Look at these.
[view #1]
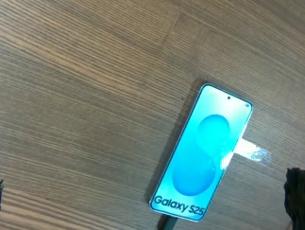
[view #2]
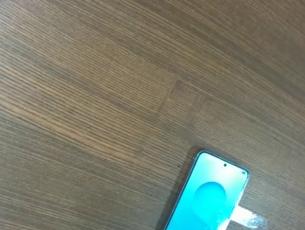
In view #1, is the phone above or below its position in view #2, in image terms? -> Above.
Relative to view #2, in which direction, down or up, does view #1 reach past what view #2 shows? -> Down.
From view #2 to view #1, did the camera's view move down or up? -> Down.
